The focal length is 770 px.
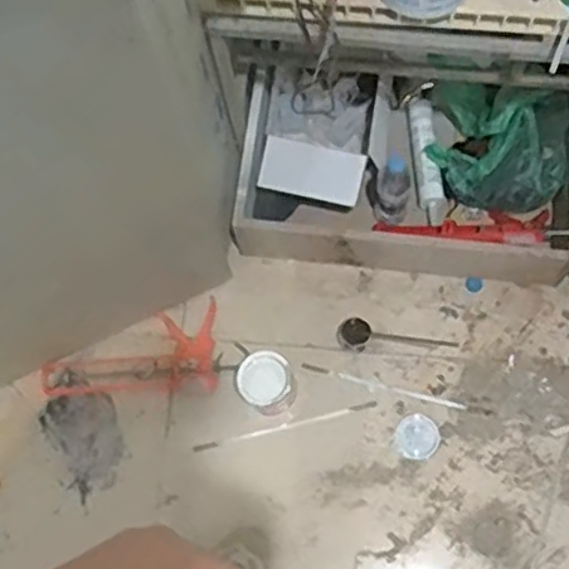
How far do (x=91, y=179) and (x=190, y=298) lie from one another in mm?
581

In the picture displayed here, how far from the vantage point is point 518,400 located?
1436 mm

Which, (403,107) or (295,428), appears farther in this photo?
(403,107)

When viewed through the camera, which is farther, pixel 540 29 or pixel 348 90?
pixel 348 90

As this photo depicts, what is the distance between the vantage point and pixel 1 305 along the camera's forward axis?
115.7 centimetres

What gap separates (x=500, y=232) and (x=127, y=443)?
0.810 metres

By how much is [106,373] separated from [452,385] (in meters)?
0.670

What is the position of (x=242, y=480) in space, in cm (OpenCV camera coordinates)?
(-7.8, 36.7, 144.0)

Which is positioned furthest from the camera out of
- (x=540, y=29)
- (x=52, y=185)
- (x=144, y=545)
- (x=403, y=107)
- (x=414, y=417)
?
(x=403, y=107)

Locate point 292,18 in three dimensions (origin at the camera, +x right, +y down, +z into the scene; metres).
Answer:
(0.013, -0.386, 1.138)

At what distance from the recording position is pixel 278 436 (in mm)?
1454

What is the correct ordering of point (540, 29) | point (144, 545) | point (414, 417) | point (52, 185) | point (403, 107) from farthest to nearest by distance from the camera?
1. point (403, 107)
2. point (414, 417)
3. point (540, 29)
4. point (52, 185)
5. point (144, 545)

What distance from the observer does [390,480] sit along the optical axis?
140.6cm

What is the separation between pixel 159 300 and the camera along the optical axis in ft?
4.913

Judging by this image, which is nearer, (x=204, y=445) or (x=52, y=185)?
(x=52, y=185)

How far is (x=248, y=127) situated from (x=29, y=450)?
744mm

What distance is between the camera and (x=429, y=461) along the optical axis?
1.409 meters

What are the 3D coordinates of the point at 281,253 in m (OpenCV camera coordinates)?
(-0.005, -0.060, 1.516)

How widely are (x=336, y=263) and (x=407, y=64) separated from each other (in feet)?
1.323

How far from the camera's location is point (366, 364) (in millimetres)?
1476

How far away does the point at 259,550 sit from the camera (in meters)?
1.396

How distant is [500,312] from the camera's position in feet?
4.908

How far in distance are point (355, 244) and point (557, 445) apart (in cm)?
53.5
